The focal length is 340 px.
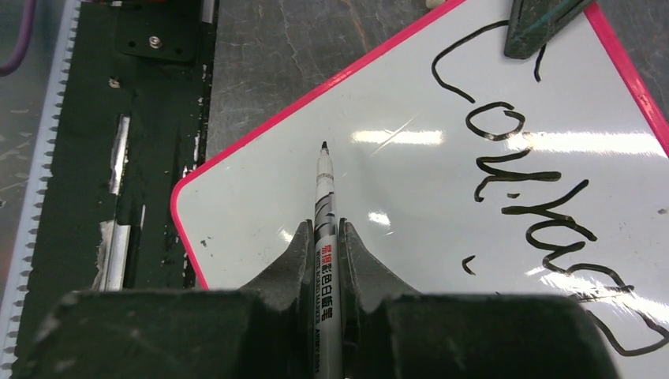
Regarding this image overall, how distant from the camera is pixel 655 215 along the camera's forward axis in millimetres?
164

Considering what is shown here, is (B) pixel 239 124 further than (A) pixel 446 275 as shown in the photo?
Yes

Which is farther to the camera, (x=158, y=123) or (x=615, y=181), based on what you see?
(x=158, y=123)

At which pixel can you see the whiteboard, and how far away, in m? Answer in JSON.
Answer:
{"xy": [410, 189], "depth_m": 0.207}

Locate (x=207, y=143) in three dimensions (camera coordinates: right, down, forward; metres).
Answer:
(-0.118, -0.045, 0.321)

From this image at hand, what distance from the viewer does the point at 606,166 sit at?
0.558ft

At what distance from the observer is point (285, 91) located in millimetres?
351

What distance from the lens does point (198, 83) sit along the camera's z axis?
0.330 metres

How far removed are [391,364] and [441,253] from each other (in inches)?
7.27

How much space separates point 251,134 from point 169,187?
112 mm

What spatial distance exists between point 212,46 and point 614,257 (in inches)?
14.27

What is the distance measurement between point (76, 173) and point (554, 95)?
35.0 centimetres

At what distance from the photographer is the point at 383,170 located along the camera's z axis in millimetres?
212

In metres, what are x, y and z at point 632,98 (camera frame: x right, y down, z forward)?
(0.145, -0.045, 0.164)

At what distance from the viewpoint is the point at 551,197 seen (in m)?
0.180

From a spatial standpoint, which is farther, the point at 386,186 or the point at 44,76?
the point at 44,76

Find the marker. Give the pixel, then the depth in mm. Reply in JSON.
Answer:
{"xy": [323, 185], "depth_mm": 160}

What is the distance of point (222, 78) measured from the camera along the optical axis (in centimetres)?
33.8

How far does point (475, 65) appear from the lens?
0.189 m
